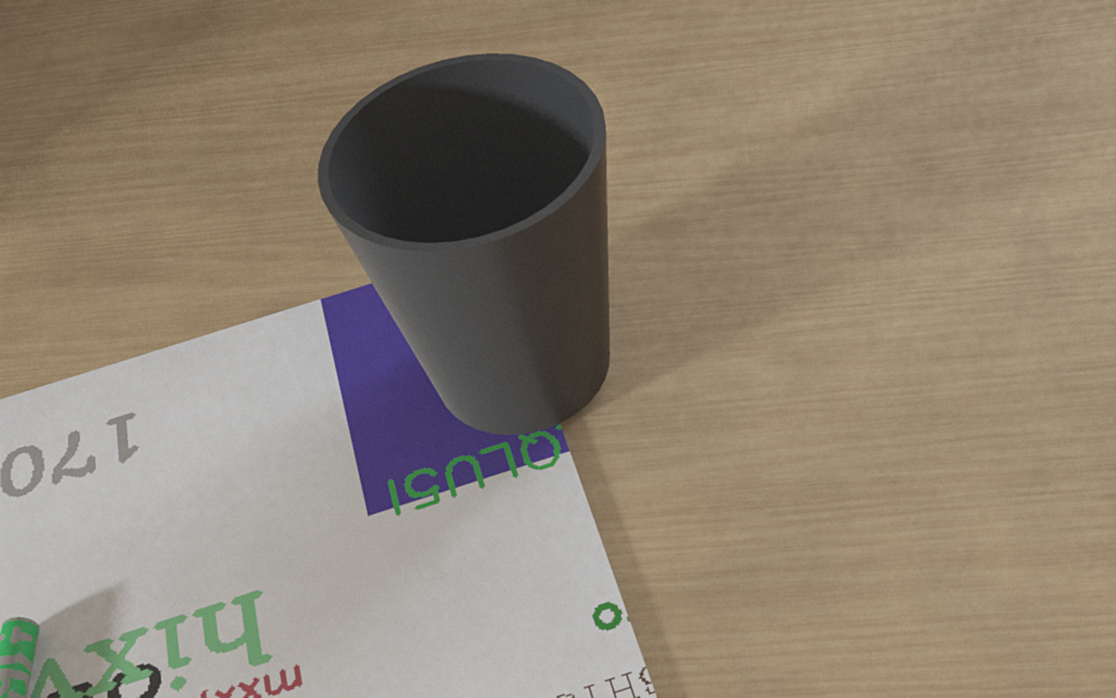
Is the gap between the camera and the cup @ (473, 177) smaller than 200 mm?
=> no
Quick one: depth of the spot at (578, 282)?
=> about 402 mm
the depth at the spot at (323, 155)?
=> about 403 mm
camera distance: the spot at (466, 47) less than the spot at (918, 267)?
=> no
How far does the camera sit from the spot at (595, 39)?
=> about 574 mm
